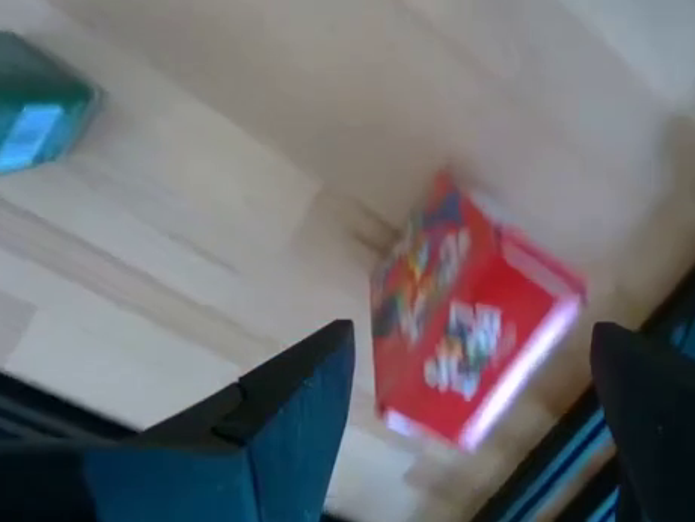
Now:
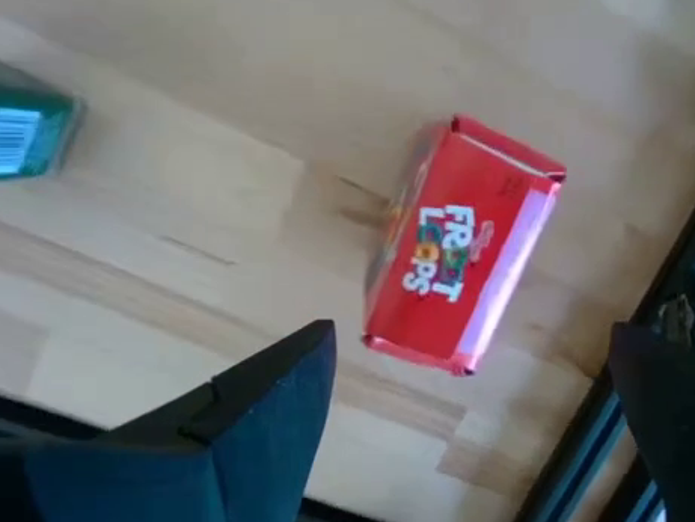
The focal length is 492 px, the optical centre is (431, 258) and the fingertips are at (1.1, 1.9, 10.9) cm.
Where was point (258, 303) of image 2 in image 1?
[257, 310]
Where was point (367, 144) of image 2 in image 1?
[386, 174]
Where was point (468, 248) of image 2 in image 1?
[489, 350]
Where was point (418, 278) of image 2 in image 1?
[439, 368]
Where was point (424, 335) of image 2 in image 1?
[436, 417]
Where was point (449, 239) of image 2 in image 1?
[474, 339]
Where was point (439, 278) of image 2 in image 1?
[458, 370]
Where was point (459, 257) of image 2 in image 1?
[479, 356]
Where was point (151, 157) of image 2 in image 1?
[166, 155]
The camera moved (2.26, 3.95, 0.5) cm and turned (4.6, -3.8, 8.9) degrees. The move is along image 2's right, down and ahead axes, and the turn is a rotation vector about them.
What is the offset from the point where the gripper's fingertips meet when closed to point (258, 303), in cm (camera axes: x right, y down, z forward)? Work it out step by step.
Match in image 1: (257, 310)
Lens distortion: small
Without the rotation = (257, 310) rotated by (-4.6, 3.8, -8.9) degrees = (304, 373)
Shift in y = 373 - 303 = 70 px
Pixels from centre = 373 - 258 = 115 px
Depth = (focal length * move down - pixels from centre * move ahead) / shift = (492 * 3.95 - 115 * 0.5) / 70 = (1943.4 - 57.5) / 70 = 1885.9 / 70 = 26.9 cm
Right of the camera = (x - centre x) * depth / focal length = (258 - 431) * 26.9 / 492 = -9.5 cm
Down from the camera = (y - centre y) * depth / focal length = (303 - 258) * 26.9 / 492 = 2.5 cm
From the fingertips = (right, down, depth) - fingertips = (-9.5, 2.5, 26.9) - (1.1, 1.9, 10.9) = (-10.6, 0.6, 16.0) cm
Between the fingers? no
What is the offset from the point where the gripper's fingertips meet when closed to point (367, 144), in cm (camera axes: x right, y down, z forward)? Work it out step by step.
Match in image 1: (386, 174)
Lens distortion: small
Without the rotation = (386, 174) rotated by (-4.6, 3.8, -8.9) degrees = (410, 220)
Shift in y = 220 - 144 = 76 px
Pixels from centre = 220 - 258 = -38 px
Depth = (focal length * move down - pixels from centre * move ahead) / shift = (492 * 3.95 - (-38) * 0.5) / 76 = (1943.4 - (-19)) / 76 = 1962.4 / 76 = 25.8 cm
Right of the camera = (x - centre x) * depth / focal length = (367 - 431) * 25.8 / 492 = -3.4 cm
Down from the camera = (y - centre y) * depth / focal length = (144 - 258) * 25.8 / 492 = -6.0 cm
From the fingertips = (right, down, depth) - fingertips = (-3.4, -6.0, 25.8) - (1.1, 1.9, 10.9) = (-4.5, -7.9, 14.9) cm
Between the fingers? no
